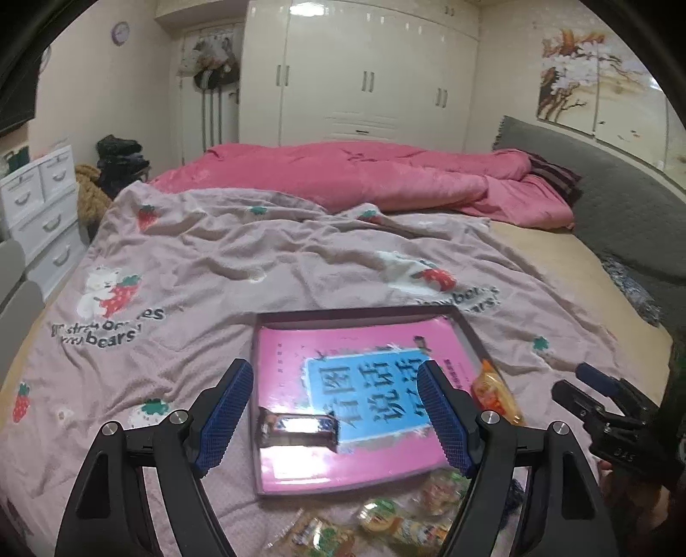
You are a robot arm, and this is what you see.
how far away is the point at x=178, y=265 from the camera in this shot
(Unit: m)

0.405 metres or so.

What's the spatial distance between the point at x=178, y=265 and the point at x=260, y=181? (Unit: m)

Approximately 0.364 metres.

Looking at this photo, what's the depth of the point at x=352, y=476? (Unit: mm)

The depth is 215 millimetres.

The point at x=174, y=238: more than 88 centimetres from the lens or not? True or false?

false

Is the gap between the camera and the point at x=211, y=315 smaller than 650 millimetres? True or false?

true

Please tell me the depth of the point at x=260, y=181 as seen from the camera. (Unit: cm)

Close to 65.4 centimetres.

